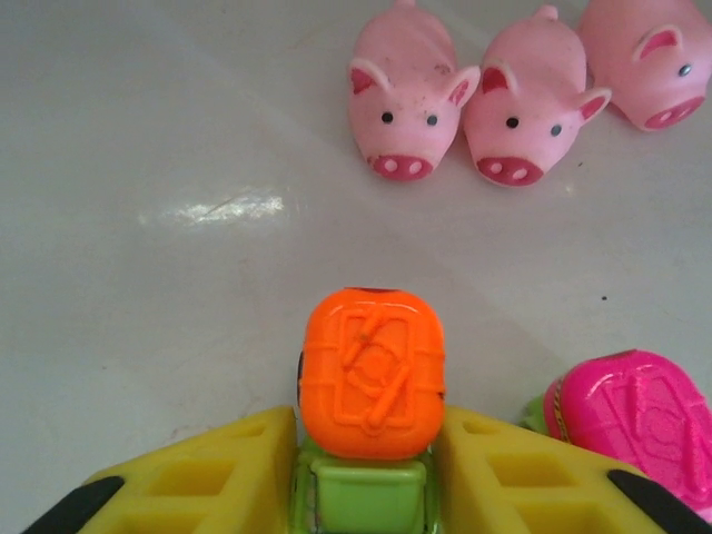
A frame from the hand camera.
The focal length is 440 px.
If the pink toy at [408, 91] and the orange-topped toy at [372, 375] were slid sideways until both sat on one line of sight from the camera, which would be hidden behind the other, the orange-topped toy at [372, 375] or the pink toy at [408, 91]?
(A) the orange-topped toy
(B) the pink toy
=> B
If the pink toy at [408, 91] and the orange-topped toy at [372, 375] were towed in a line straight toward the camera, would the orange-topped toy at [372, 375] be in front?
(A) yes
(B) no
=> A
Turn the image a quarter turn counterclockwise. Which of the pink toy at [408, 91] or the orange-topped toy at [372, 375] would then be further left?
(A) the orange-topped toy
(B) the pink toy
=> B
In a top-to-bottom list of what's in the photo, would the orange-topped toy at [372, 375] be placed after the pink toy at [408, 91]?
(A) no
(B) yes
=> B
